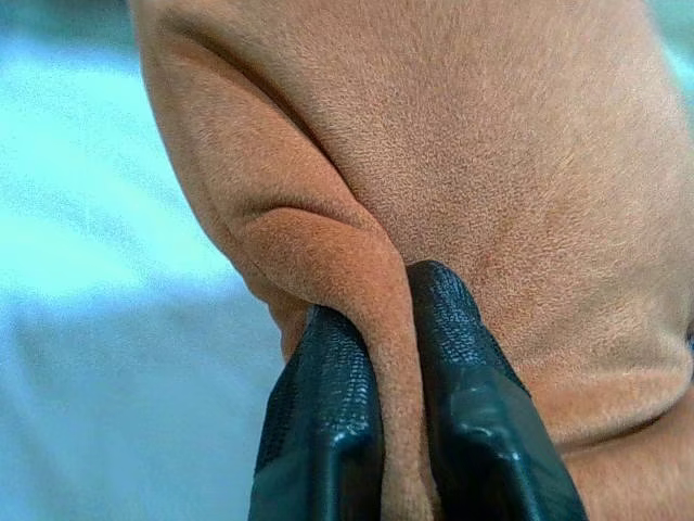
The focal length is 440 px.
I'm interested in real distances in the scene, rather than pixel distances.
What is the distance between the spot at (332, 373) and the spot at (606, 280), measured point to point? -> approximately 8.2 centimeters
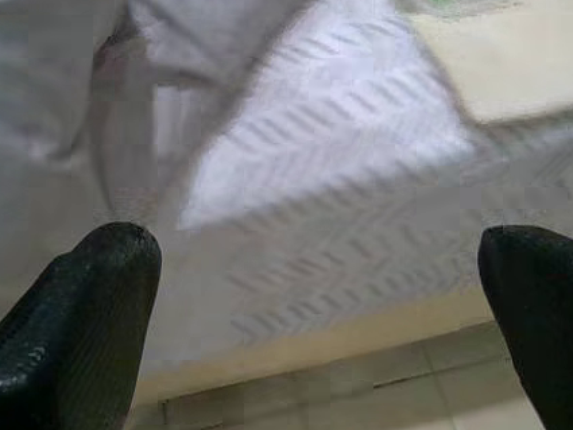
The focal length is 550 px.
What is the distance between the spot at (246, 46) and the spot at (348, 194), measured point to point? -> approximately 16.2 centimeters
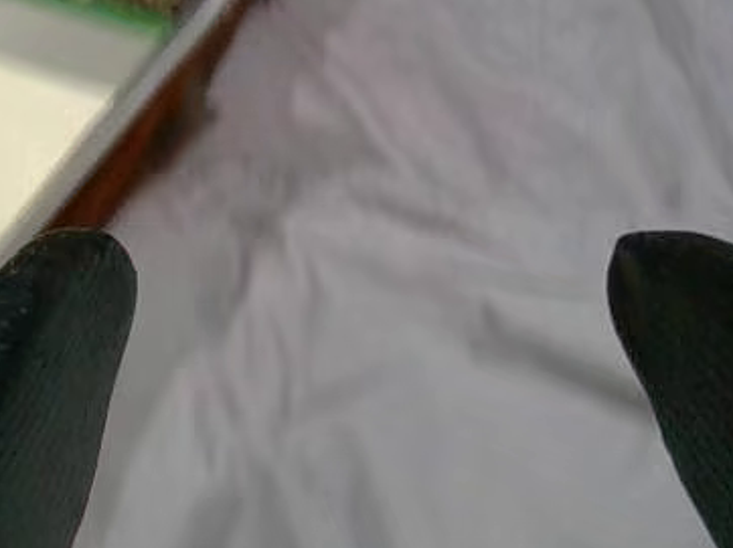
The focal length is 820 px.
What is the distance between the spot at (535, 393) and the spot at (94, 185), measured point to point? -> approximately 18.9 centimeters
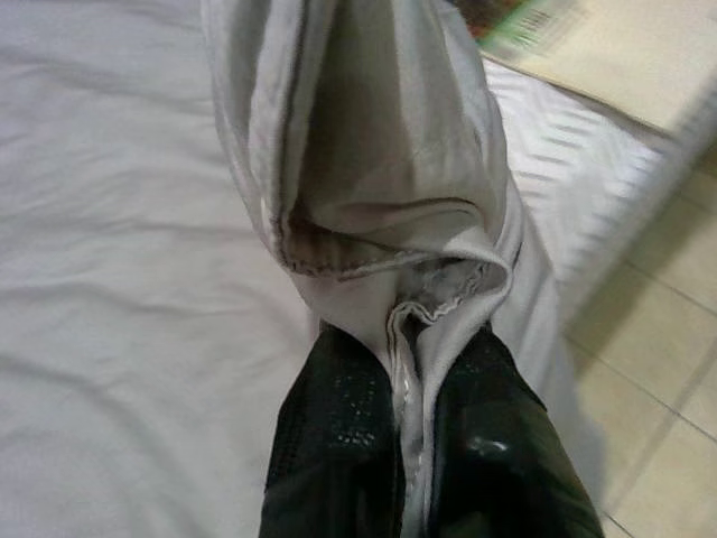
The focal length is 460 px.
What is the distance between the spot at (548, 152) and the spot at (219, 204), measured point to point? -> approximately 26.5 centimeters
